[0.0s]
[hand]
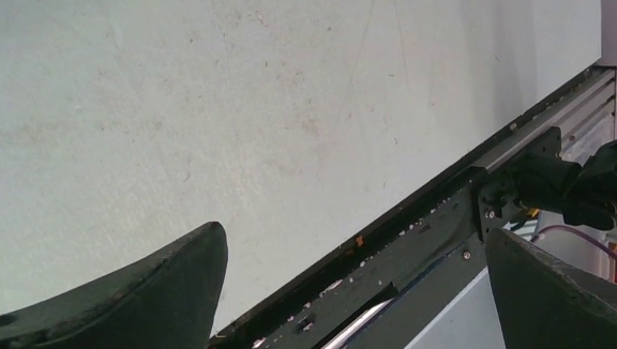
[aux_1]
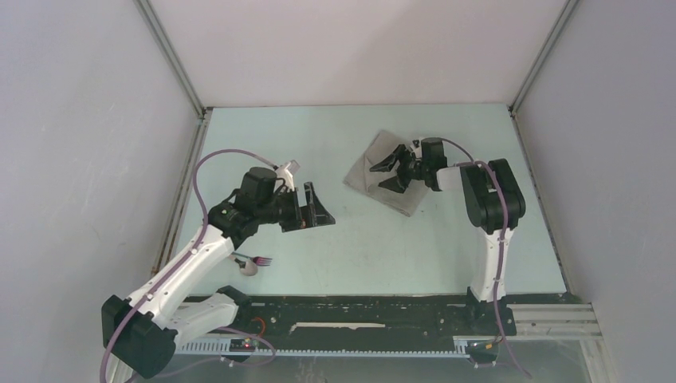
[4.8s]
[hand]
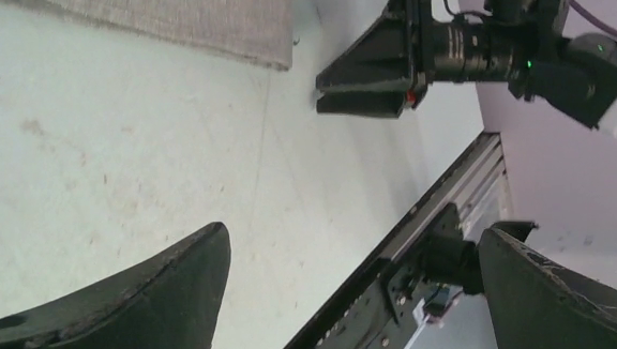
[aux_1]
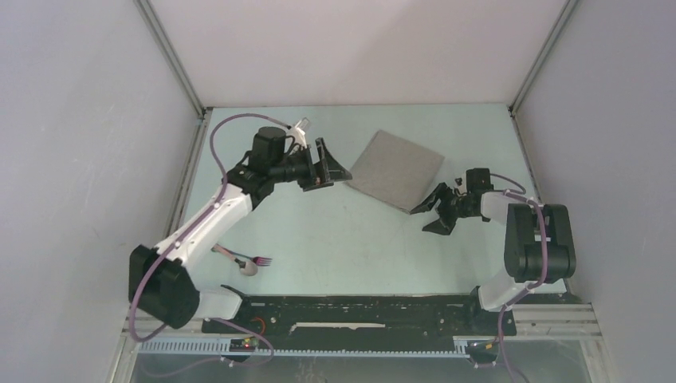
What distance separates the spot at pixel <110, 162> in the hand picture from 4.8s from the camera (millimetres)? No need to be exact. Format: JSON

{"estimate_mm": 329}

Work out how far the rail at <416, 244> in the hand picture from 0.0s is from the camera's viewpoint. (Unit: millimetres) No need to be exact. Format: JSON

{"estimate_mm": 446}

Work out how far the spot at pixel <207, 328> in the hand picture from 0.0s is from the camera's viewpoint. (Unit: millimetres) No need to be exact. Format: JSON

{"estimate_mm": 135}

